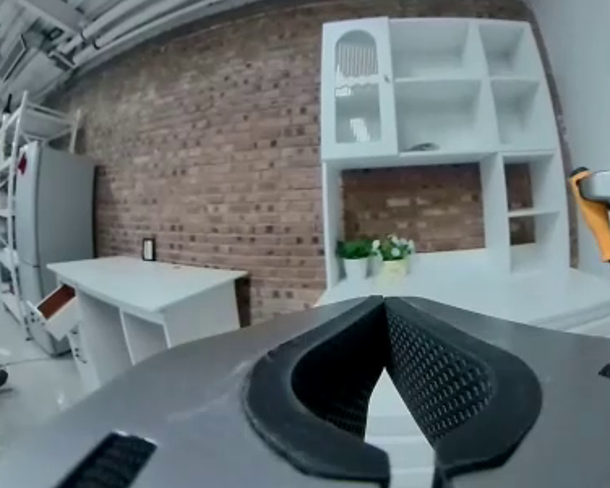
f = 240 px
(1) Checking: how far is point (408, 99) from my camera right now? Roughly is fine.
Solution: It's 93 centimeters away.
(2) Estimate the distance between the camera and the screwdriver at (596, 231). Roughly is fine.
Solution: That's 13 centimeters.
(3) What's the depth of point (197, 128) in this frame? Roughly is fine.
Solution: Close to 147 centimeters.
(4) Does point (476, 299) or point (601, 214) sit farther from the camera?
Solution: My answer is point (476, 299).
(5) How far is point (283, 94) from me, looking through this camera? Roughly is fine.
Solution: Maybe 126 centimeters.
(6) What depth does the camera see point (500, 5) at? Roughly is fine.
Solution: It's 71 centimeters away.
